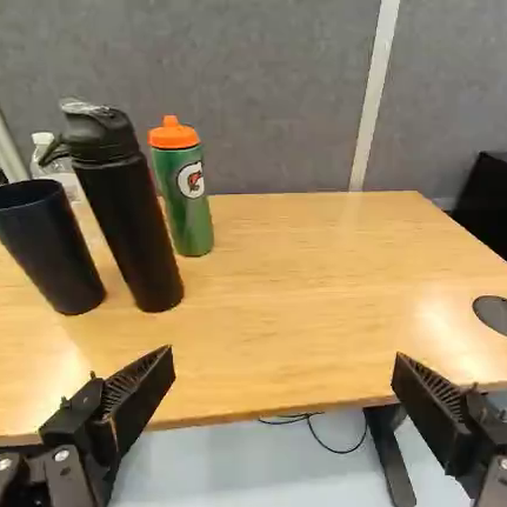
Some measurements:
Find the real distance, not the image one, between the cup and the desk. (Unit: mm) Digits only.
353

I'd like to know the width of the cup. (Unit: mm) Digits only.
85

Say how far the black bottle @ (137, 231) is from the green bottle @ (186, 206). (Unit: mm) Digits only.
148

Between the cup and the green bottle @ (186, 206), which is nearer the lens?
cup

